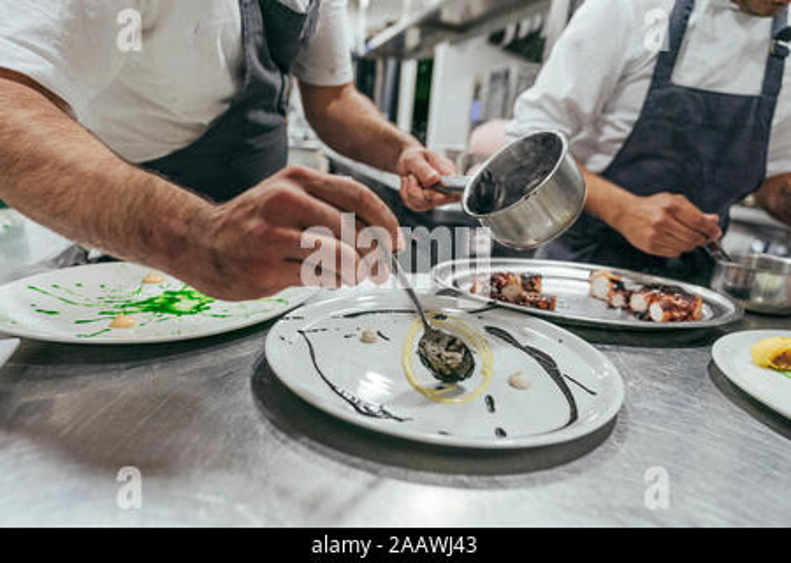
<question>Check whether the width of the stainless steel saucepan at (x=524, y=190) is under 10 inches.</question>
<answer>Yes</answer>
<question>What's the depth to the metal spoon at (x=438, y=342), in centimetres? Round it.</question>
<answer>48 centimetres</answer>
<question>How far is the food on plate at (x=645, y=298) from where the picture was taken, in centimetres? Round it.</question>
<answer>65 centimetres</answer>
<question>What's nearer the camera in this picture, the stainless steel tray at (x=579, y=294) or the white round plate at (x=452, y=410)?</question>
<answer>The white round plate</answer>
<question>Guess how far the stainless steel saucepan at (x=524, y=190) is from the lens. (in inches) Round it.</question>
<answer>23 inches</answer>
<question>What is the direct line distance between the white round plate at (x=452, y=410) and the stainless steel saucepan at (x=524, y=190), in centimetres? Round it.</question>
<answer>27 centimetres</answer>
